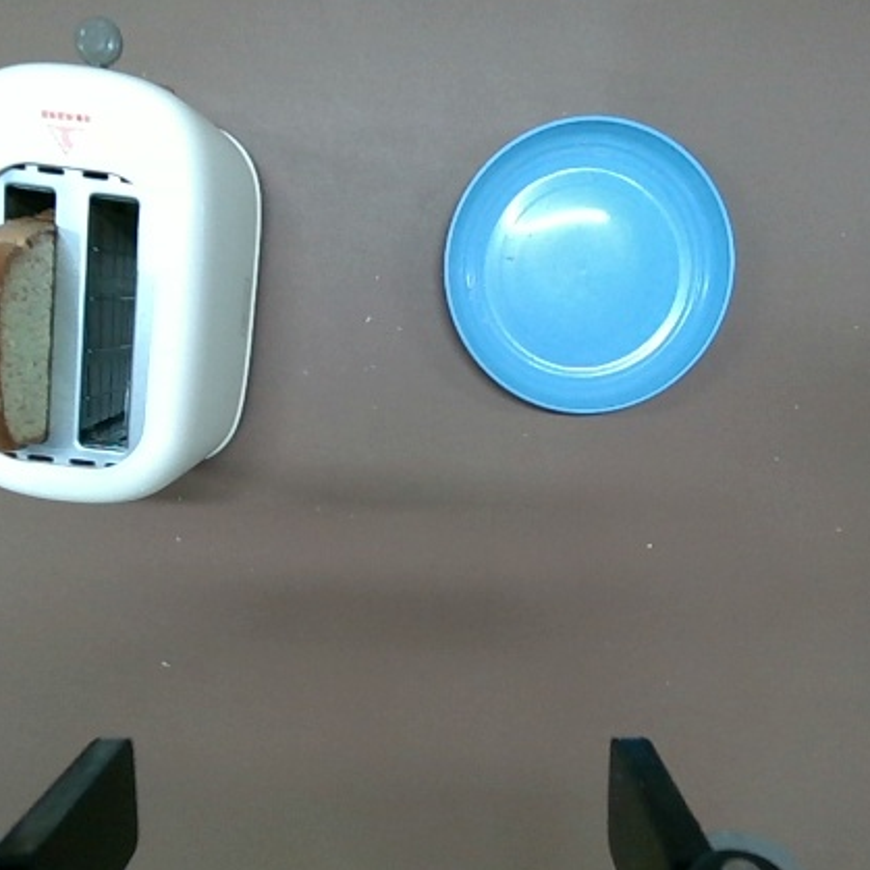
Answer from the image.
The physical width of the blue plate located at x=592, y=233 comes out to 7.7 inches.
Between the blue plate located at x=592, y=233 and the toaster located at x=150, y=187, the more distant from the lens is the blue plate.
